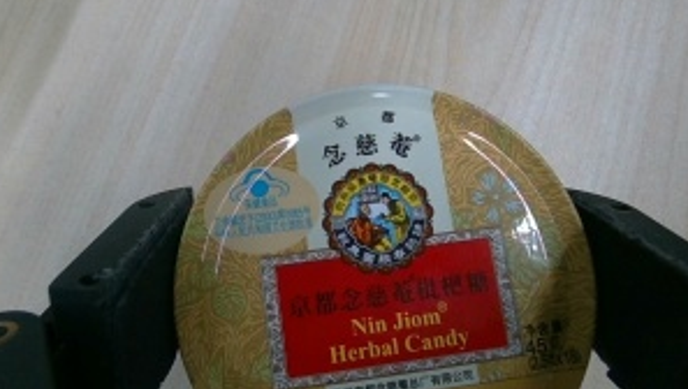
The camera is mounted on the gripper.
What's the depth to the surface at (232, 339)? No need to be exact.

3 inches.

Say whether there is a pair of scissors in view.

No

From the round candy tin located at (385, 285), how far is the surface at (577, 163)? No need to be exact.

3 inches.

Depth-wise, which is further back, the surface at (577, 163) or the round candy tin located at (385, 285)?

The surface at (577, 163).

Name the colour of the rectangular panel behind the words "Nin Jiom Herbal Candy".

Red

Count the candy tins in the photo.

One

